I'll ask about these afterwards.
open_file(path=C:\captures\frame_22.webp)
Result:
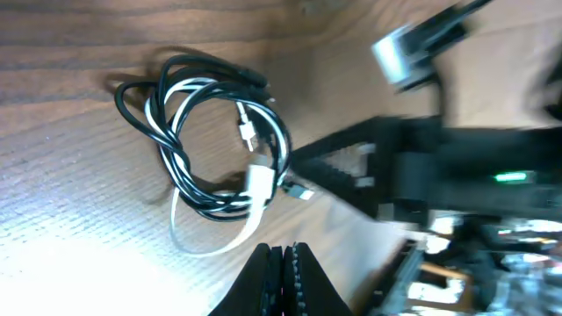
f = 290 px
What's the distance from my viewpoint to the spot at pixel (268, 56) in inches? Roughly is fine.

roughly 11 in

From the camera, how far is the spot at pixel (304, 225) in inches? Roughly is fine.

roughly 13 in

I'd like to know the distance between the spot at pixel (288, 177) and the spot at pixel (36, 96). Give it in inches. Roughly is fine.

roughly 8 in

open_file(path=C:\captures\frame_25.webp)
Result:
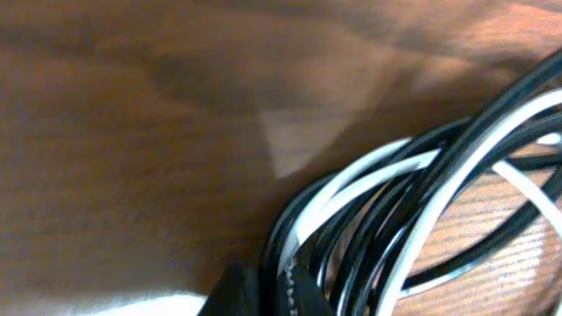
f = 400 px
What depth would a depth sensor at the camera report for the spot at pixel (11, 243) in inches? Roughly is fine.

roughly 3 in

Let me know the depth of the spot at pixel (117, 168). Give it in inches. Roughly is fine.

roughly 3 in

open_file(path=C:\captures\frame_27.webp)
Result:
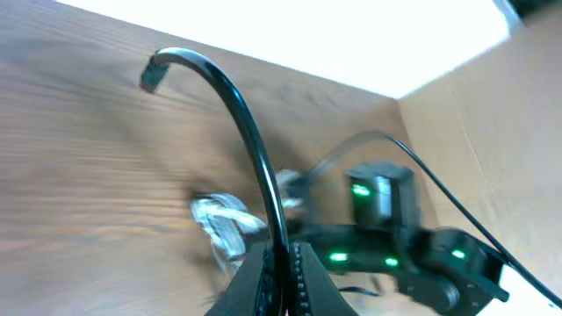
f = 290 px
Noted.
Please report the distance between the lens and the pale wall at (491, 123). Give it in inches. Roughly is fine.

roughly 31 in

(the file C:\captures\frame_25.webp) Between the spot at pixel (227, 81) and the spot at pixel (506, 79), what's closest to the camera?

the spot at pixel (227, 81)

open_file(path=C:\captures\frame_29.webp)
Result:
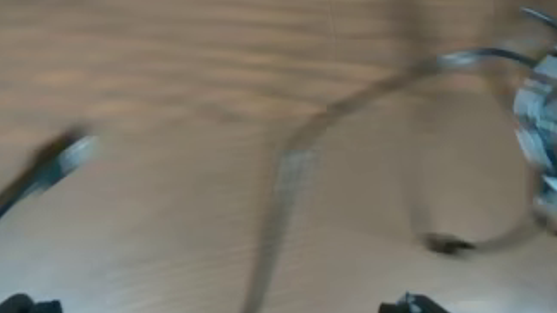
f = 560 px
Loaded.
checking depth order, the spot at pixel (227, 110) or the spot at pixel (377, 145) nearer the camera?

the spot at pixel (227, 110)

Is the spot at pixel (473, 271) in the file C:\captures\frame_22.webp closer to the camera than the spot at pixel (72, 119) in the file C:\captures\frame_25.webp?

no

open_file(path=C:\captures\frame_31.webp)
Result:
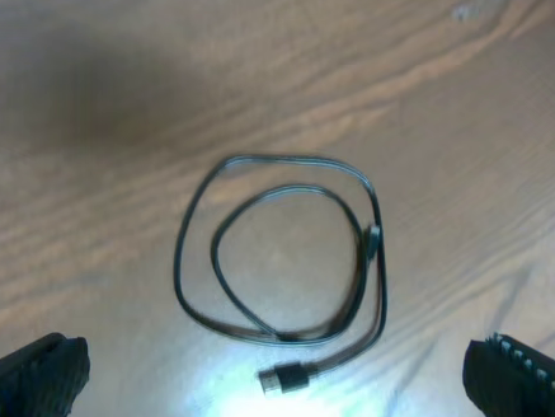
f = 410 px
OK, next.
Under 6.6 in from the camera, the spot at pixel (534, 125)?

no

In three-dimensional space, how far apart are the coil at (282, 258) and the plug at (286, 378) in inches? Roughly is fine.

roughly 3 in

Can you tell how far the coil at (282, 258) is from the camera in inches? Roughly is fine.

roughly 12 in

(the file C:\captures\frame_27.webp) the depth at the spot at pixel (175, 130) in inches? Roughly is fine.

roughly 18 in

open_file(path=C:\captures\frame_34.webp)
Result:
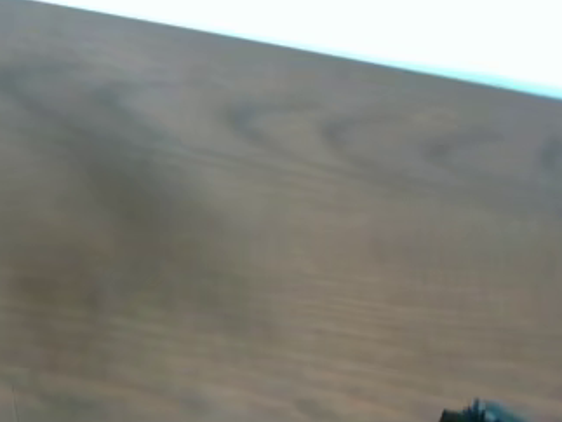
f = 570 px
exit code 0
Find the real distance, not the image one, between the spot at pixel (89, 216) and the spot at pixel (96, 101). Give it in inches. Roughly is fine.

roughly 4 in

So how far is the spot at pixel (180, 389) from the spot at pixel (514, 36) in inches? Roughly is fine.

roughly 18 in

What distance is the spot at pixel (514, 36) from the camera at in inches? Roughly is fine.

roughly 24 in

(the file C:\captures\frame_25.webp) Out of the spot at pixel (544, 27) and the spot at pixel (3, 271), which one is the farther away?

the spot at pixel (544, 27)

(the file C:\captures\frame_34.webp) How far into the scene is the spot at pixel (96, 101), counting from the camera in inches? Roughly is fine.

roughly 18 in

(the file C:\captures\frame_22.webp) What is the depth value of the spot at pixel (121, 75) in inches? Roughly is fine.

roughly 7 in

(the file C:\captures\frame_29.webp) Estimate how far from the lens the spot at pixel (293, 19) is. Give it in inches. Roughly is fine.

roughly 15 in

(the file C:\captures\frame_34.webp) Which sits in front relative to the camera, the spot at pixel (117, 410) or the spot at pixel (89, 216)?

the spot at pixel (117, 410)

